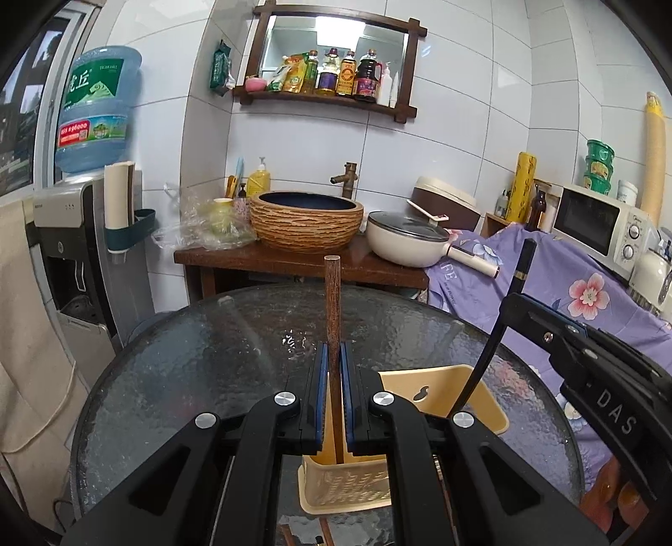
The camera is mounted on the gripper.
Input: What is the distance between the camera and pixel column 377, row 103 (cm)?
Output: About 84.0 cm
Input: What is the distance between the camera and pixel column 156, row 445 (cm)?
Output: About 20.2 cm
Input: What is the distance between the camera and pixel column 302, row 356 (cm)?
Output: About 40.0 cm
